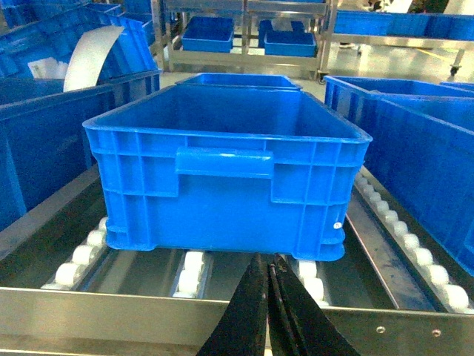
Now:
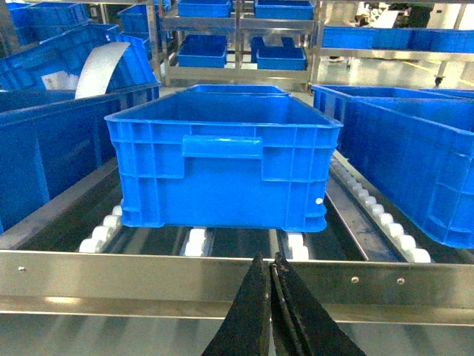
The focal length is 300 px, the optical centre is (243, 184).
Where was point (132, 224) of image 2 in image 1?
[118, 246]
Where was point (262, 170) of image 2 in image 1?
[272, 191]
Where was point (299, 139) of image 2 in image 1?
[318, 155]
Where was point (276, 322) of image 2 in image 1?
on the gripper
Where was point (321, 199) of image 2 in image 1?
[339, 224]
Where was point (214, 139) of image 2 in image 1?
[214, 153]
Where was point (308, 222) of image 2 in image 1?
[323, 249]
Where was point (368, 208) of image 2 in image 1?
[388, 224]
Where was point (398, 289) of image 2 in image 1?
[433, 343]
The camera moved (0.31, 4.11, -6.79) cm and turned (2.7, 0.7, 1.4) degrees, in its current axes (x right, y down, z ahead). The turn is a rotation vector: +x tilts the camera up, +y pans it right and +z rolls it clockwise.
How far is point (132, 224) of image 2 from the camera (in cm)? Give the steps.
Match in image 1: (118, 246)
Lens distortion: small
Without the rotation = (118, 246) rotated by (-2.7, -0.7, -1.4) degrees = (114, 264)
Disparity in y = 264 - 224 = 40 px
Pixels from centre = 264 - 184 = 80 px
Depth = (focal length * move down - pixels from centre * move ahead) / disparity = (300 * 4.11 - 80 * (-6.79)) / 40 = (1233 - (-543.2)) / 40 = 1776.2 / 40 = 44.4 cm
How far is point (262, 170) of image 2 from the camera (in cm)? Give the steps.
Match in image 1: (272, 191)
Lens distortion: small
Without the rotation = (272, 191) rotated by (-2.7, -0.7, -1.4) degrees = (269, 204)
Disparity in y = 204 - 170 = 34 px
Pixels from centre = 204 - 184 = 20 px
Depth = (focal length * move down - pixels from centre * move ahead) / disparity = (300 * 4.11 - 20 * (-6.79)) / 34 = (1233 - (-135.8)) / 34 = 1368.8 / 34 = 40.3 cm
